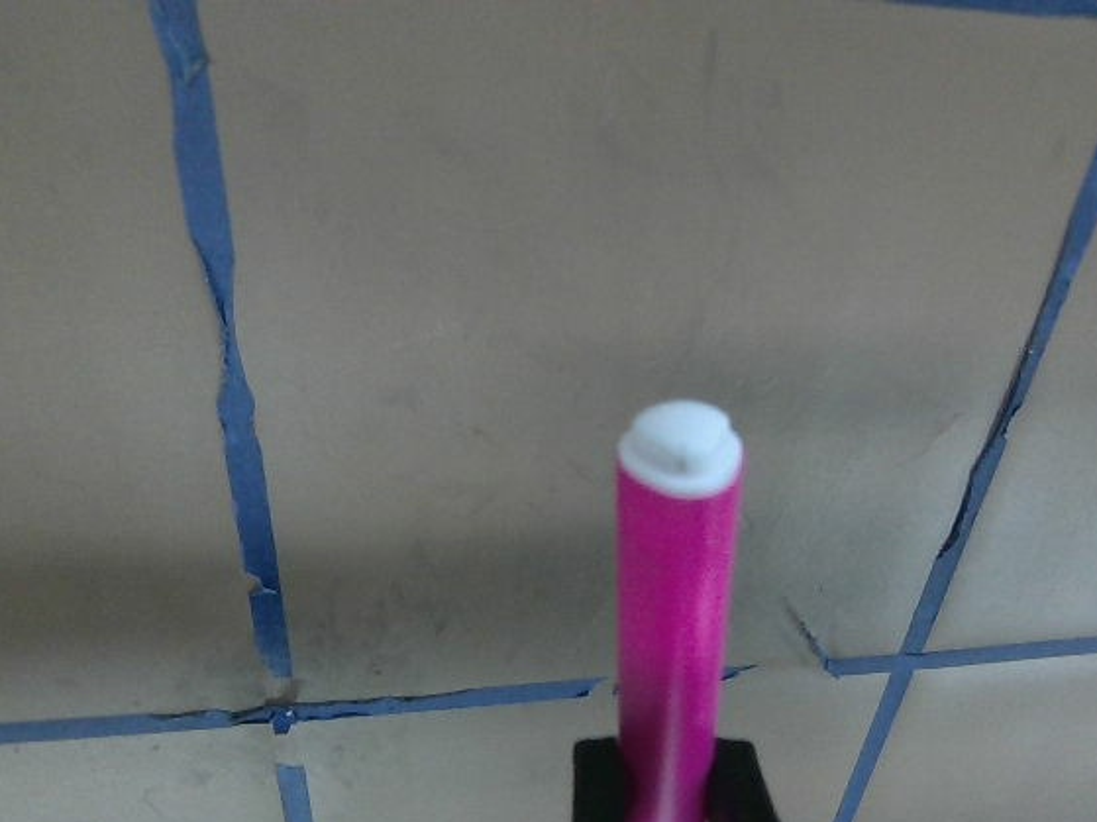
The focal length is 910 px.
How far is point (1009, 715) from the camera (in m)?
0.400
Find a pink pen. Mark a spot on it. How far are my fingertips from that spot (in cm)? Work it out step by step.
Where the fingertips would meet: pixel (664, 806), depth: about 16.0 cm
Pink pen: pixel (681, 446), depth: about 11.1 cm
Ahead = object depth - fingertip depth = 11.1 - 16.0 = -4.9 cm
Right of the fingertips: about -0.1 cm
Down from the fingertips: about -6.2 cm
Distance = sqrt(ahead^2 + right^2 + down^2) = sqrt((-4.9)^2 + (-0.1)^2 + (-6.2)^2) = 7.9 cm
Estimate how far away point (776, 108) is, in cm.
22.9
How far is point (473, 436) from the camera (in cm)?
26.8
